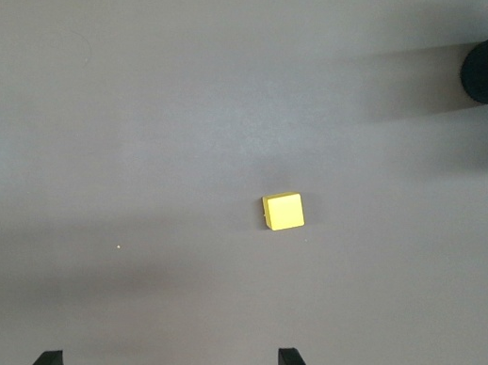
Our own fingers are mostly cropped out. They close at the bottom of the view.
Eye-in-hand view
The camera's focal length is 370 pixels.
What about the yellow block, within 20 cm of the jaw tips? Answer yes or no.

no

